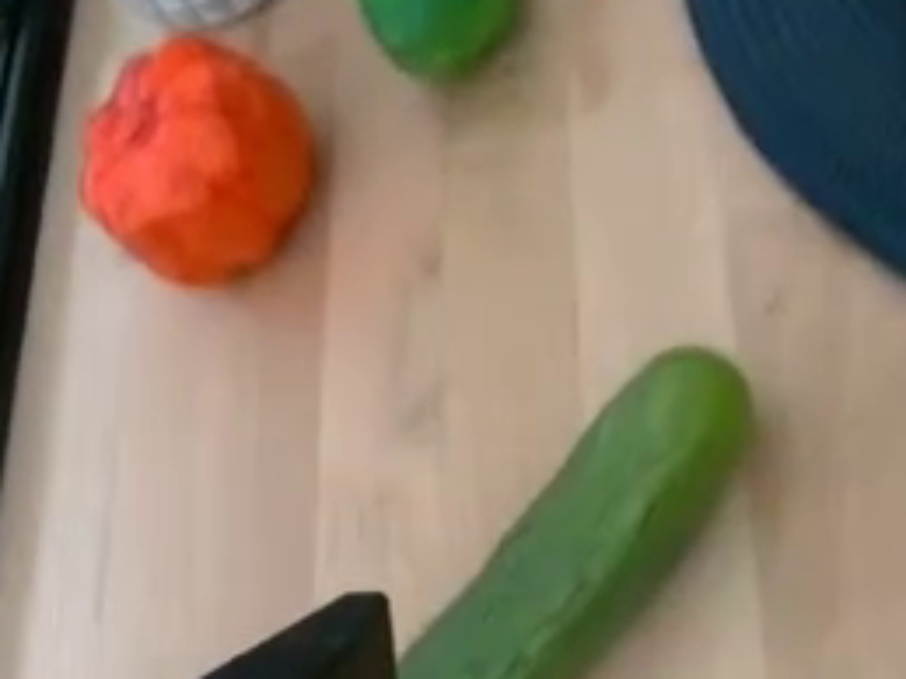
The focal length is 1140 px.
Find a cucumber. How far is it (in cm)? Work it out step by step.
Position in the image: (550, 575)
Edges: (493, 552), (607, 645)
Span in the image = sqrt((607 - 493)**2 + (645 - 552)**2) = 147 px
True span ~ 3.5 cm
Depth = focal length * true span / span in the image = 1140 * 3.5 / 147 = 27.1 cm
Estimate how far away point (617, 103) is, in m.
0.340
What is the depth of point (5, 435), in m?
0.436
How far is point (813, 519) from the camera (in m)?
0.273
